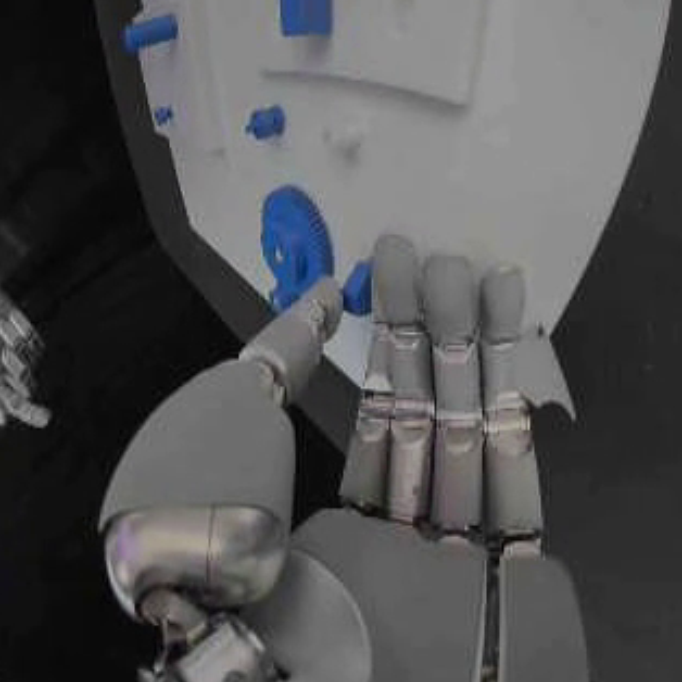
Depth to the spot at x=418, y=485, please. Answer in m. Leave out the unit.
0.097
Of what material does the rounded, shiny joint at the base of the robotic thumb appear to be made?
It appears to be made of metal.
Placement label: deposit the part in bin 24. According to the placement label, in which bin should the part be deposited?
Bin 24.
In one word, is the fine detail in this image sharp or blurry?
Blurry.
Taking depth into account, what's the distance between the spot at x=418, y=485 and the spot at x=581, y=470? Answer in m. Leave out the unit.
0.098
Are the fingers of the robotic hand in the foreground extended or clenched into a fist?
They are extended.
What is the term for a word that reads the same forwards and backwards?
Such a word is called a palindrome.
